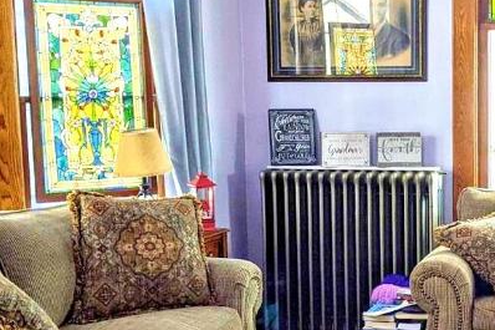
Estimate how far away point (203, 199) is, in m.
4.604
